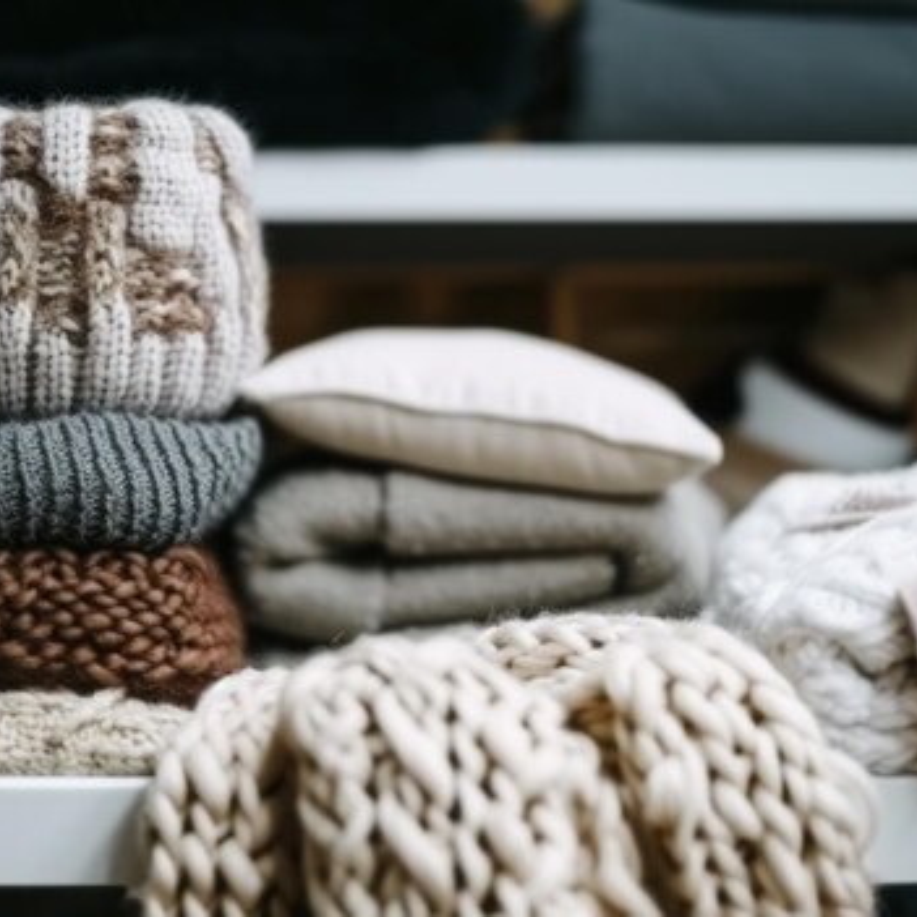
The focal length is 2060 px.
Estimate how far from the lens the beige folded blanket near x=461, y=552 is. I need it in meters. Looking through the camera, the beige folded blanket near x=461, y=552 is about 1.37 m away.
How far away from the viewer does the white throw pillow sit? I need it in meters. Measured from the camera, the white throw pillow is 1.35 m away.
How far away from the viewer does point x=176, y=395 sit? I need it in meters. The distance between the lens and point x=176, y=395 is 1.23 m.
